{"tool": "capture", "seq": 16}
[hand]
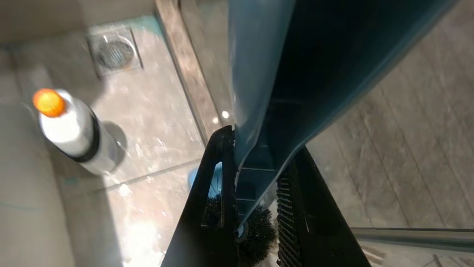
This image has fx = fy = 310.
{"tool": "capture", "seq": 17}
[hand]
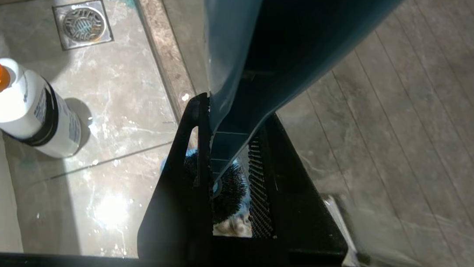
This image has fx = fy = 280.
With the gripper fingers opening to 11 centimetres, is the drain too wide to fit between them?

No

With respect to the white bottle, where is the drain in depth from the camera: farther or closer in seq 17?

Farther

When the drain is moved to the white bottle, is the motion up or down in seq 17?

Down

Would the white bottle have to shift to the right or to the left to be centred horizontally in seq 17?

Right

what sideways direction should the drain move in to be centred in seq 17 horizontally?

Right

